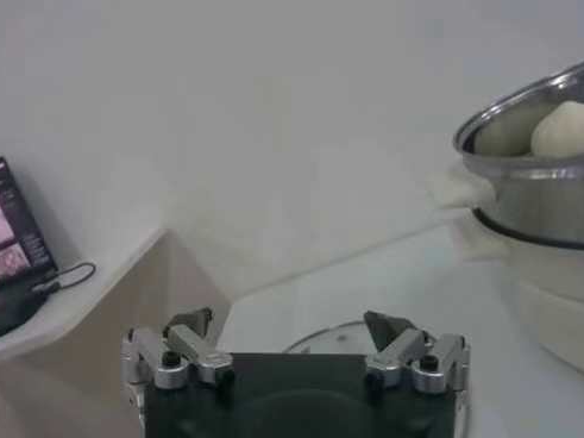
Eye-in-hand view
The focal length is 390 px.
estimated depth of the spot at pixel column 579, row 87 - 18.1 inches.
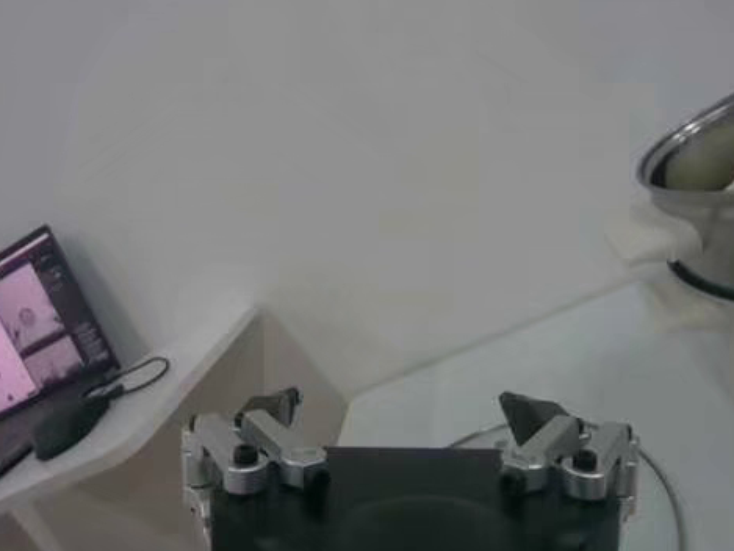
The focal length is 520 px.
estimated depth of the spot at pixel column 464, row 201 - 27.6 inches.
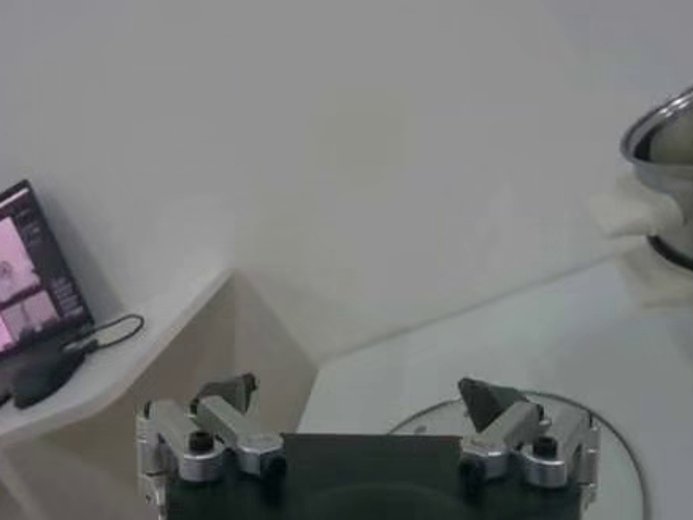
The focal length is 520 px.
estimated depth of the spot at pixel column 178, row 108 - 30.1 inches.
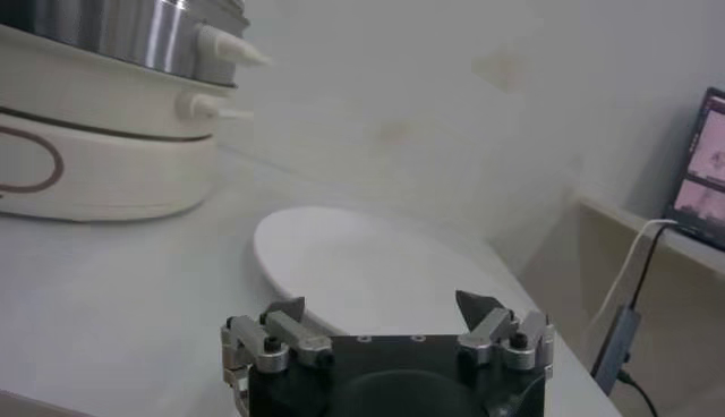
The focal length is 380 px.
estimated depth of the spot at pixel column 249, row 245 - 16.3 inches.
